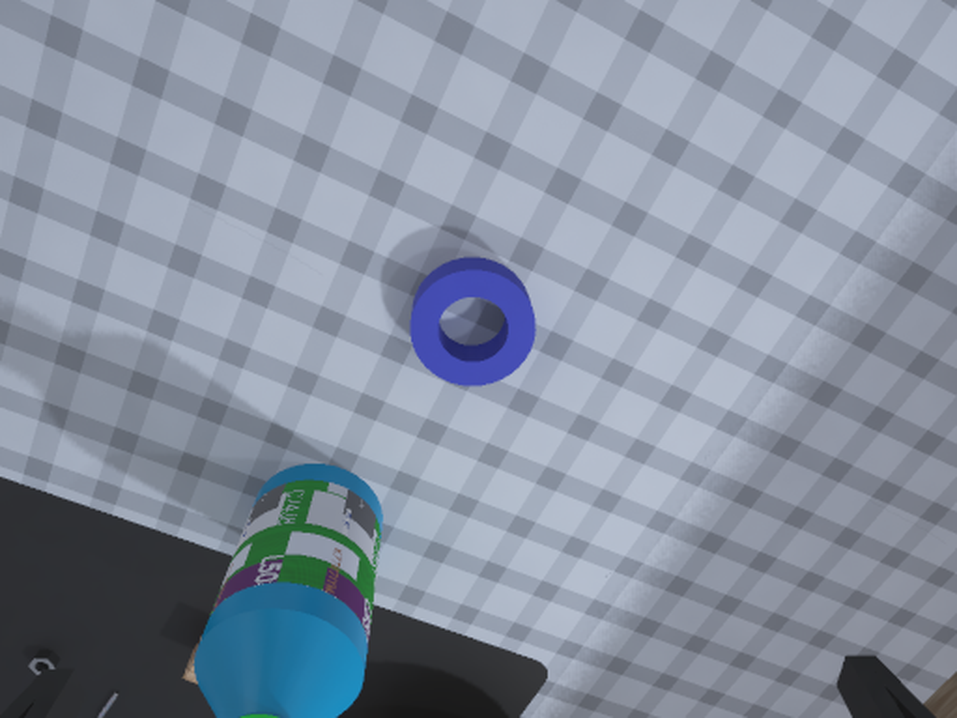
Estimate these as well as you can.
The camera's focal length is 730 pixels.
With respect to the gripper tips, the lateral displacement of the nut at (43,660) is 9.6 in left.
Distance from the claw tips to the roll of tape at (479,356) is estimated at 9.7 in.
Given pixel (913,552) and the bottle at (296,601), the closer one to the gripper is the bottle at (296,601).
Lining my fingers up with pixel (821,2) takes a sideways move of 5.8 in right.
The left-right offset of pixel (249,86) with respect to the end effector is 3.4 in left.
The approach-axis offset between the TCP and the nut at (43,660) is 9.1 in.
